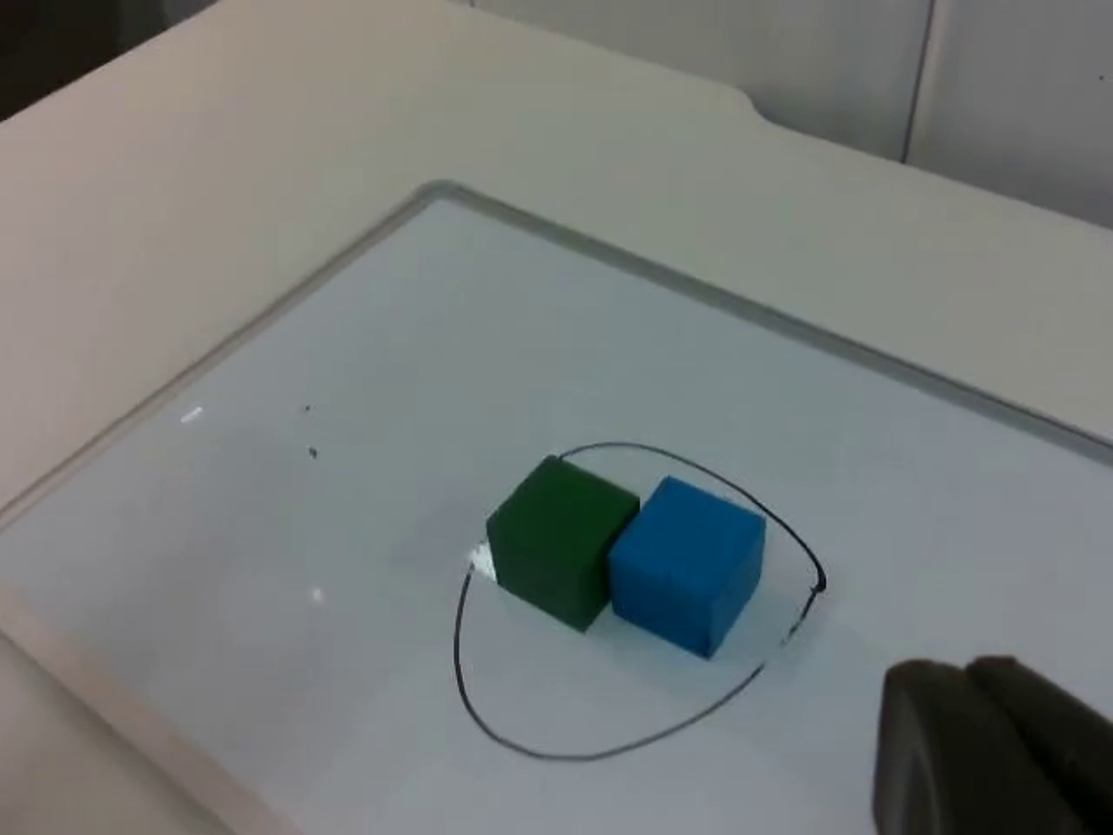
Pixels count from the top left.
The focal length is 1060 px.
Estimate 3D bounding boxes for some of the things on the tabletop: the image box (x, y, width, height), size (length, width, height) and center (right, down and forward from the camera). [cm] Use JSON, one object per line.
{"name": "blue cube", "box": [609, 477, 156, 181], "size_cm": [5.1, 5.0, 5.6], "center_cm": [5.8, 7.1, 46.1]}
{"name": "green cube", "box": [487, 456, 153, 175], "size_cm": [5.2, 5.1, 5.5], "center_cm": [0.5, 6.3, 47.5]}

